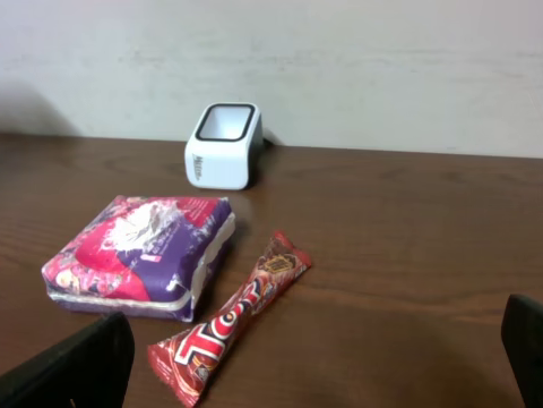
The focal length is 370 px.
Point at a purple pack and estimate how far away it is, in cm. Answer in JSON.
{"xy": [134, 266], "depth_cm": 28.8}
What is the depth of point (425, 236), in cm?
39.9
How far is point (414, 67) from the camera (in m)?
0.520
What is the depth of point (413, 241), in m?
0.390
